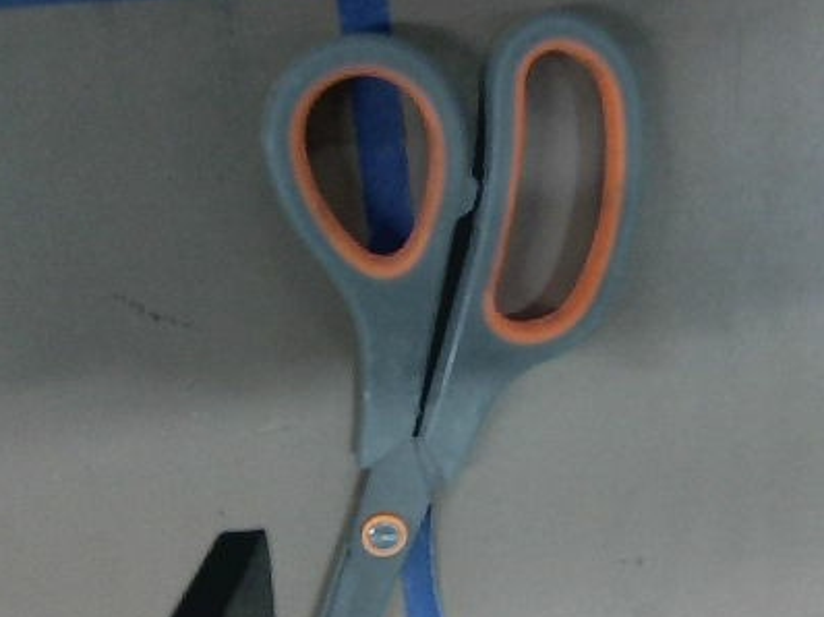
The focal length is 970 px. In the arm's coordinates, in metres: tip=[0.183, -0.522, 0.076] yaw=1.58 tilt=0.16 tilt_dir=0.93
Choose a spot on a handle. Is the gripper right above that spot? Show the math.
Handle: pixel (491, 344)
Where the gripper would land: (512, 393)
Offset right in the image: about -0.006 m
Offset up in the image: about 0.015 m
Image right, in the arm's axes = (cos(yaw), sin(yaw)) = (cos(1.58), sin(1.58)) = (-0.009, 1.000)
Image up, in the arm's axes = (-sin(yaw), cos(yaw)) = (-1.000, -0.009)
Move = offset right * image right + offset up * image up = -0.006 * (-0.009, 1.000) + 0.015 * (-1.000, -0.009) = (-0.015, -0.006) m
Target = tip + move = (0.183, -0.522) + (-0.015, -0.006) = (0.168, -0.528) m
Length of the move = sqrt((-0.015)^2 + (-0.006)^2) = 0.016 m
Lined up (within 0.02 m)? 0.016 < 0.02, so yes
